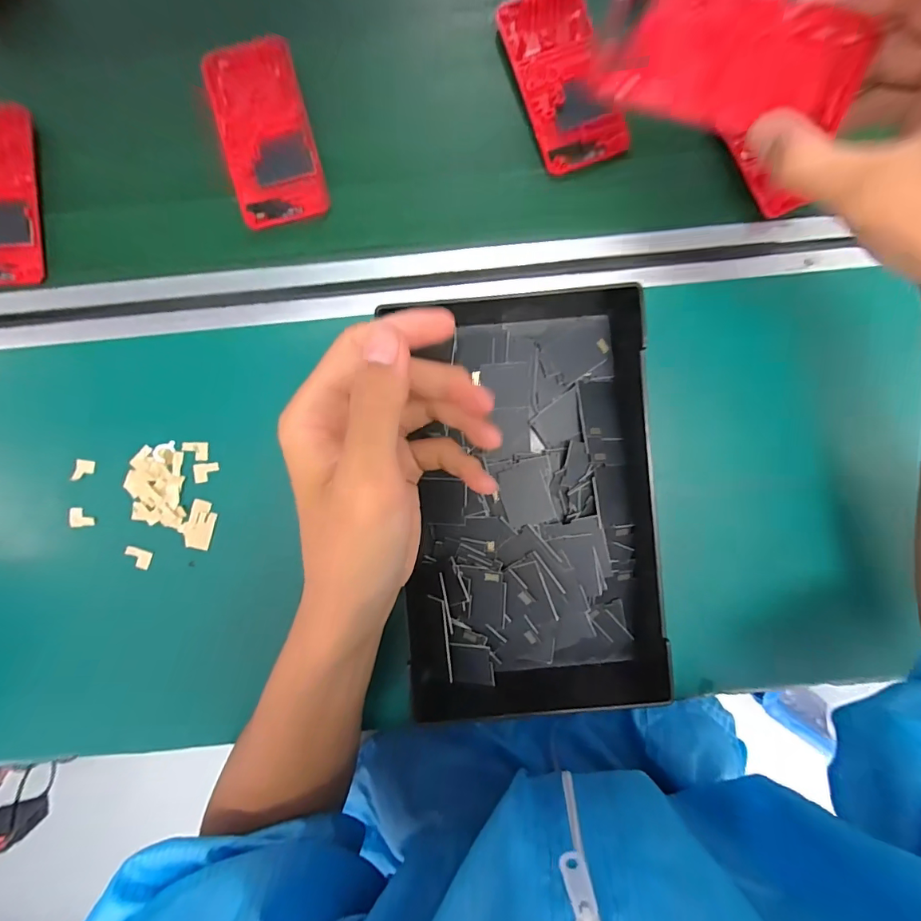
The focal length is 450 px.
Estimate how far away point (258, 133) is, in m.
0.308
